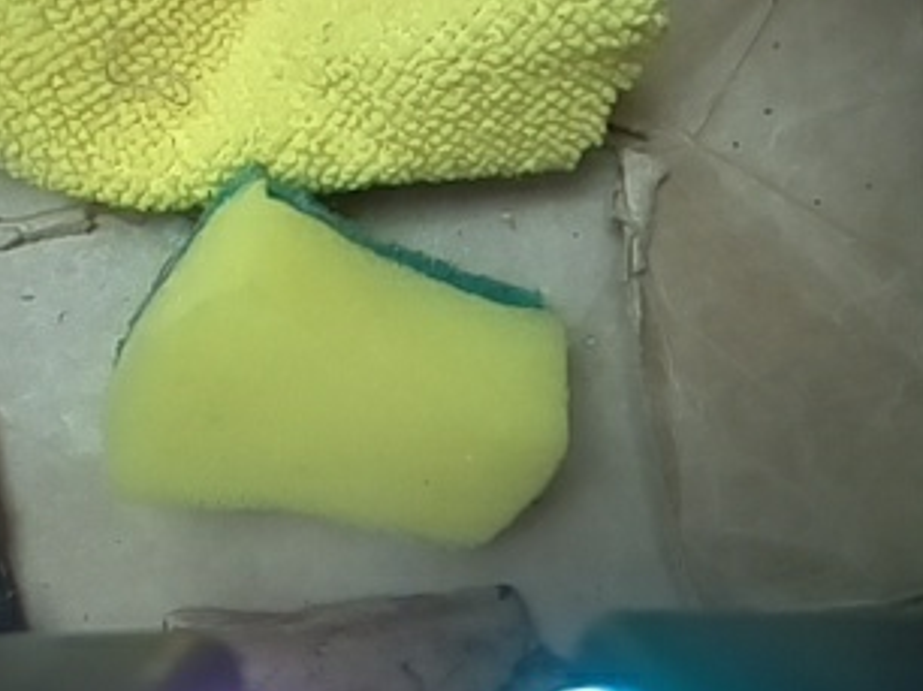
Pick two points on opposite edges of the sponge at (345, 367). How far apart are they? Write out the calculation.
Real span ≈ 3.7 cm
Endpoints: (324, 513), (364, 238)
Span in the image = sqrt((364 - 324)^2 + (513 - 238)^2) = 278 px
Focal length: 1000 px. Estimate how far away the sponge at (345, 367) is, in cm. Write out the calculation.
Depth = focal length * real span / span in the image = 1000 * 3.7 / 278 = 13.3 cm
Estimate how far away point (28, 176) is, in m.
0.13
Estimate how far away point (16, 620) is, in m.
0.15
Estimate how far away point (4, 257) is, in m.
0.15
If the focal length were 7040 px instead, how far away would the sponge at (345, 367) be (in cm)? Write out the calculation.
Depth = focal length * real span / span in the image = 7040 * 3.7 / 278 = 93.7 cm
